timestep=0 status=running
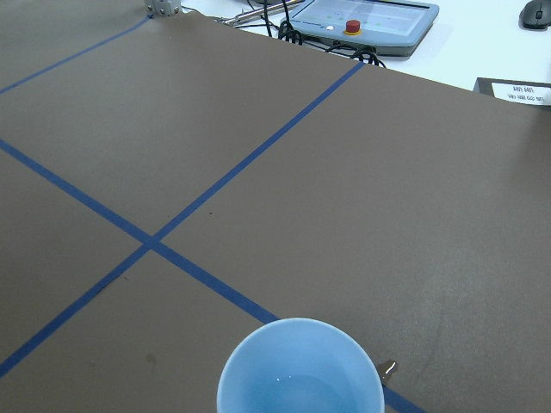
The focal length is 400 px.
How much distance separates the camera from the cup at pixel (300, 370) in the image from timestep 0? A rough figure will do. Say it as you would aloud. twenty-four centimetres
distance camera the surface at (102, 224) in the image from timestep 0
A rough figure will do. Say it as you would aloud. thirty-eight centimetres
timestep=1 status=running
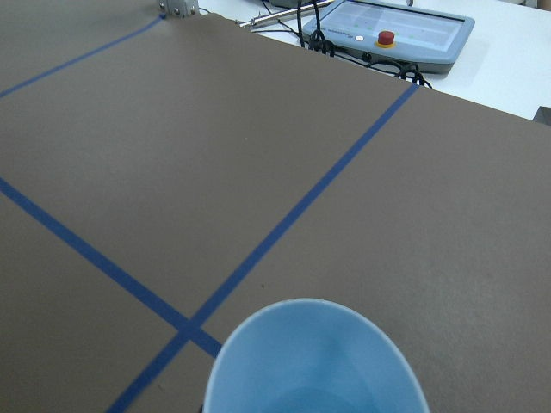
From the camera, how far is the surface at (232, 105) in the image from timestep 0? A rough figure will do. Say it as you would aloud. fifty-one centimetres
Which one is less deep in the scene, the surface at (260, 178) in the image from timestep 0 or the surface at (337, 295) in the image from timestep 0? the surface at (337, 295) in the image from timestep 0
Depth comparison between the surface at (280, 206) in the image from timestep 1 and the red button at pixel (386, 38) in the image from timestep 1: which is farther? the red button at pixel (386, 38) in the image from timestep 1
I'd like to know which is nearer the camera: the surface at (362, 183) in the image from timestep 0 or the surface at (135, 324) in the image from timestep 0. the surface at (135, 324) in the image from timestep 0
